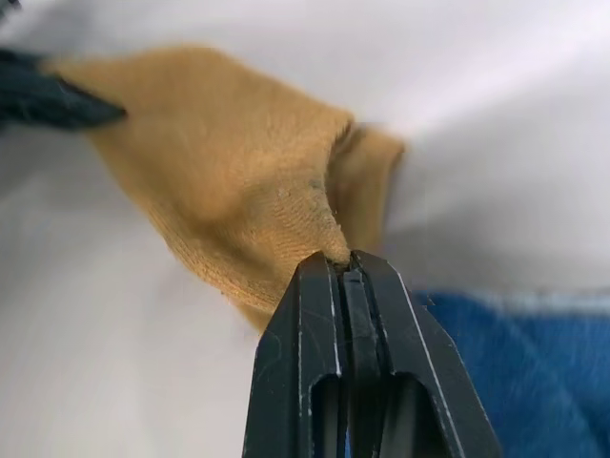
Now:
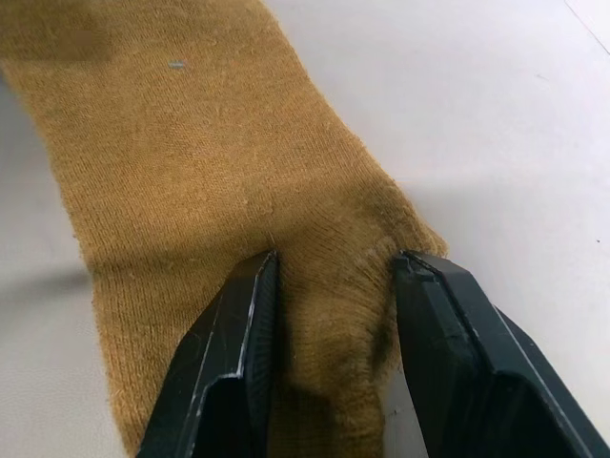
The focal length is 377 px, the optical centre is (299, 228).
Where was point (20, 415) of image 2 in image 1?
[180, 322]
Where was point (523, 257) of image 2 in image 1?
[478, 130]
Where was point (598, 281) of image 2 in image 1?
[548, 126]
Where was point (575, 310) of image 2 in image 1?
[527, 156]
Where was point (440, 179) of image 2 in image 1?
[399, 95]
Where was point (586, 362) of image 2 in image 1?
[539, 191]
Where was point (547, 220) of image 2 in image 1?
[497, 93]
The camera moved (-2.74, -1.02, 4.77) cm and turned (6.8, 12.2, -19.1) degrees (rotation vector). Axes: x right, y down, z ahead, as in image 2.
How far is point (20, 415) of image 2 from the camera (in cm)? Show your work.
Match in image 1: (180, 322)
Lens distortion: small
Without the rotation = (180, 322) rotated by (-6.8, -12.2, 19.1) degrees = (42, 318)
Parallax in y = 318 - 415 = -97 px
Pixels from centre = 318 - 228 = 90 px
Depth = (focal length × move down - pixels from centre × move ahead) / parallax = (377 × (-1.02) - 90 × 4.77) / (-97) = (-384.54 - 429.3) / (-97) = -813.84 / (-97) = 8.4 cm
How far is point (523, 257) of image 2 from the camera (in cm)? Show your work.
Match in image 1: (478, 130)
Lens distortion: small
Without the rotation = (478, 130) rotated by (-6.8, -12.2, 19.1) degrees = (399, 227)
Parallax in x = 399 - 523 = -124 px
Pixels from centre = 399 - 299 = 100 px
Depth = (focal length × move right - pixels from centre × move ahead) / parallax = (377 × (-2.74) - 100 × 4.77) / (-124) = (-1032.98 - 477) / (-124) = -1509.98 / (-124) = 12.2 cm
